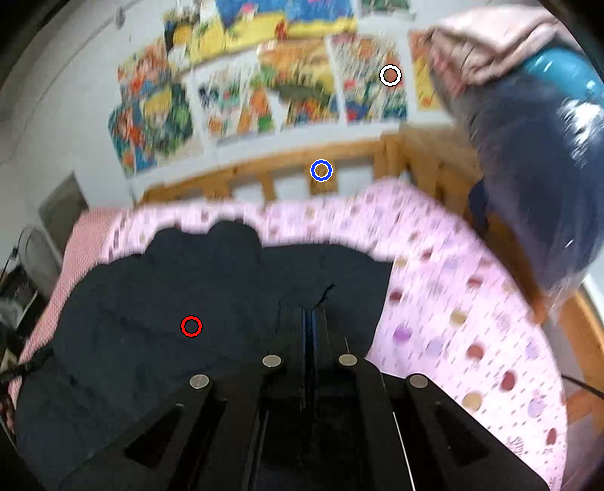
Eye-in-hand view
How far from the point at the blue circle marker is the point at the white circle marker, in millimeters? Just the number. 485
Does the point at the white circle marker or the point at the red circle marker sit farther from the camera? point at the white circle marker
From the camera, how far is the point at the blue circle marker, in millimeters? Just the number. 843
